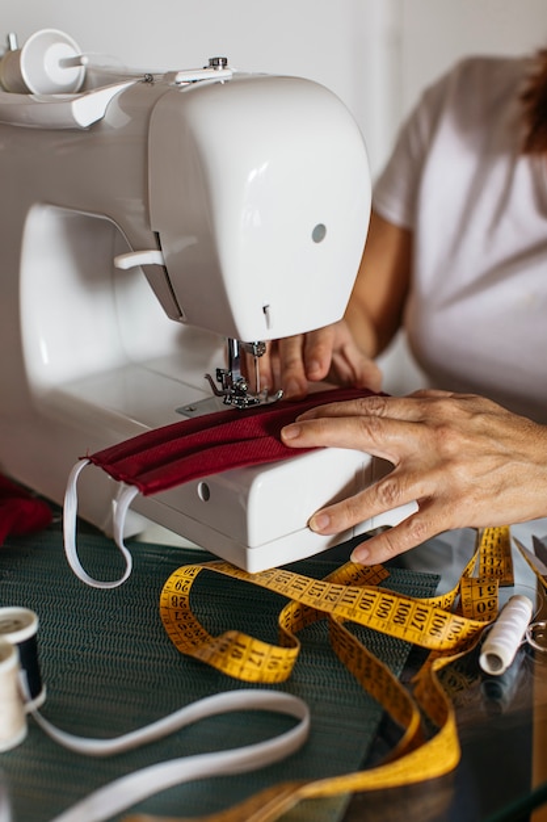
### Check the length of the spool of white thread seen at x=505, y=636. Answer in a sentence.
It's about 42 millimetres long.

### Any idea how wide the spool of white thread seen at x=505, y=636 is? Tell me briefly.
Around 16 millimetres, I'd say.

